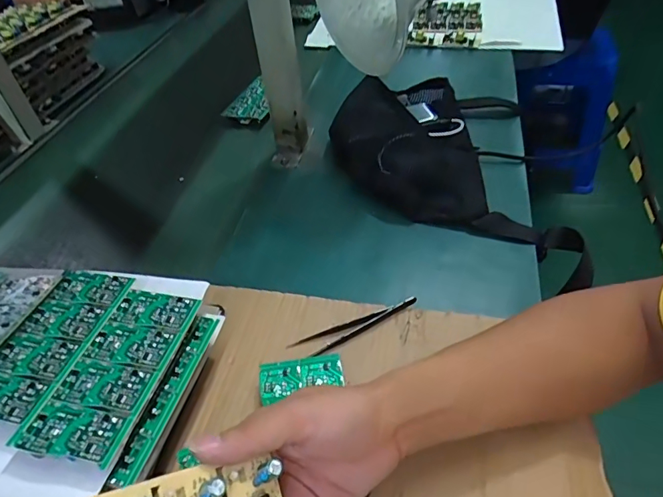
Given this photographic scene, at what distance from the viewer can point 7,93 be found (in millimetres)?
685

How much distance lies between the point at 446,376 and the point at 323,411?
9.6cm

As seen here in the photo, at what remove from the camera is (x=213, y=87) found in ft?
2.31

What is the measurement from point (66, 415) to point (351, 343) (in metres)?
0.23

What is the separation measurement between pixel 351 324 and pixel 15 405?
0.26 metres

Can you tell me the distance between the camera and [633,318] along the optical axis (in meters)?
0.36

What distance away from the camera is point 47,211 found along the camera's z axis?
61.2 centimetres

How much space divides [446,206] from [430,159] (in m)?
0.06

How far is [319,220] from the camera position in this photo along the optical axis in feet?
1.79

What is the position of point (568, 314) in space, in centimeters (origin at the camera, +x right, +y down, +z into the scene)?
(18.8, 5.3, 36.9)

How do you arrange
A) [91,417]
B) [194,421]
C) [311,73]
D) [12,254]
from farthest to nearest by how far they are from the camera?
1. [311,73]
2. [12,254]
3. [194,421]
4. [91,417]

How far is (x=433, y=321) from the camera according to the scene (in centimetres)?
43.2

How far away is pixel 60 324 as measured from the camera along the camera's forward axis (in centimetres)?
36.5

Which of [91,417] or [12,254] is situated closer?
[91,417]

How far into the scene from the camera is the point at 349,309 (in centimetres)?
44.7

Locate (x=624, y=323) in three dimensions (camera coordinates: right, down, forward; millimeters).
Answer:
(228, 58, 361)

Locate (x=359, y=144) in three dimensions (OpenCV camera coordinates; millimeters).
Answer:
(34, -128, 573)

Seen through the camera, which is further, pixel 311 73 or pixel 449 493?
pixel 311 73

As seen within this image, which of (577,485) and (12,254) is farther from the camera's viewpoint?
(12,254)

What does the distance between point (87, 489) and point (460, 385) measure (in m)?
0.25

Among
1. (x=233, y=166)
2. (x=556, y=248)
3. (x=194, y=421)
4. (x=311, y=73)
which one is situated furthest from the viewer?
(x=311, y=73)

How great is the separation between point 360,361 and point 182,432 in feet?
0.52

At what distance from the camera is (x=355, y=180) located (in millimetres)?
569
